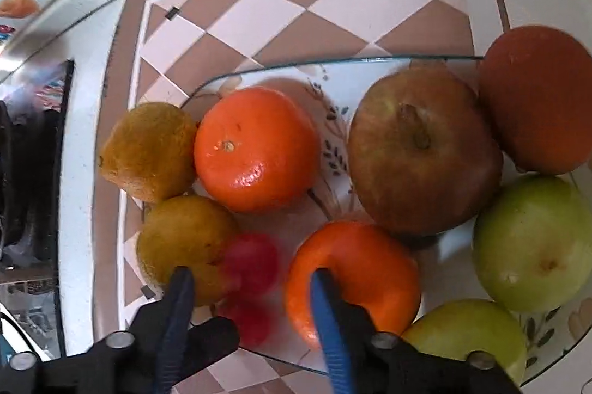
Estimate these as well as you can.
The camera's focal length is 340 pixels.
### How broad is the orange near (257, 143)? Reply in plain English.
The orange near (257, 143) has a width of 6.1 cm.

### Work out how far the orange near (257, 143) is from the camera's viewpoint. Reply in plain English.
Looking through the camera, the orange near (257, 143) is about 14.8 cm away.

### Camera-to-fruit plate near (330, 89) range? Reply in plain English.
The camera depth at the fruit plate near (330, 89) is 16.7 cm.

